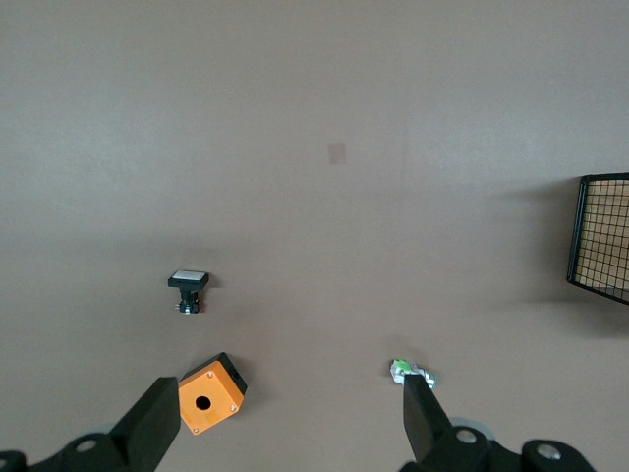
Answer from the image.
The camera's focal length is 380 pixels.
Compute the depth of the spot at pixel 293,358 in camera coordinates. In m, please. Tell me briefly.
0.585 m.
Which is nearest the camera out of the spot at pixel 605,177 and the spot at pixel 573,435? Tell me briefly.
I'd say the spot at pixel 605,177.
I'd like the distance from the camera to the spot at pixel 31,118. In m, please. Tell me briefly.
Approximately 0.541 m.
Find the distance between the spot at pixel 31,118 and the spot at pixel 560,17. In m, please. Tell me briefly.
About 0.749 m, straight-line.
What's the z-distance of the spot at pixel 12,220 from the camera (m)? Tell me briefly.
0.562 m, roughly.
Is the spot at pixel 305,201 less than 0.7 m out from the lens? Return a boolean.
True
